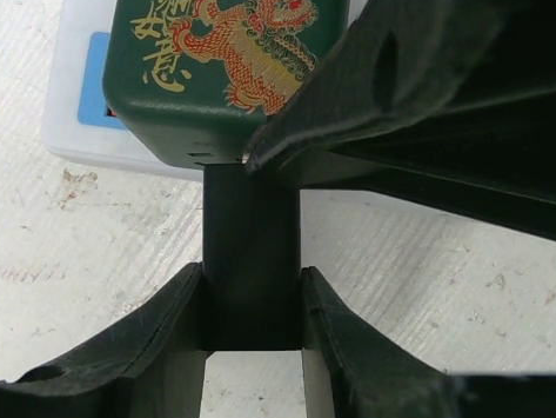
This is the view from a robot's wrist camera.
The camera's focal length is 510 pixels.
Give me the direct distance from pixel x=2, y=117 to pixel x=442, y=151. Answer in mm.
about 199 millimeters
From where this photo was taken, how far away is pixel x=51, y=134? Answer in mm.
about 185 millimeters
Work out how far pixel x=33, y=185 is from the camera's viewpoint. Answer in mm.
about 220 millimeters
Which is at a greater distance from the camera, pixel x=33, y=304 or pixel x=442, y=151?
pixel x=33, y=304
